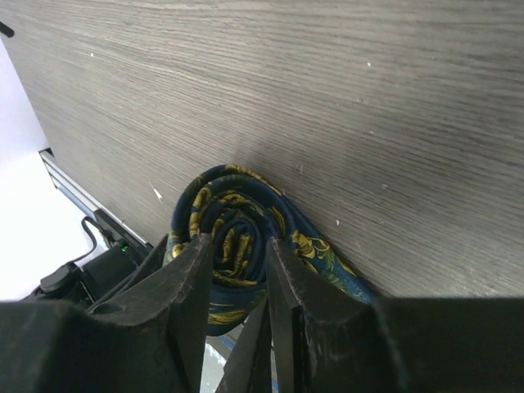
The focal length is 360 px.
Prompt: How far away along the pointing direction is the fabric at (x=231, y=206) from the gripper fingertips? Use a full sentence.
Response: Along where the gripper points, the separation between its tips and the fabric at (x=231, y=206) is 3.2 cm.

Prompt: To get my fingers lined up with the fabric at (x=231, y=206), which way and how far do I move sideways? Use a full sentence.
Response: The side offset from the fingertips to the fabric at (x=231, y=206) works out to 0.4 cm to the left.

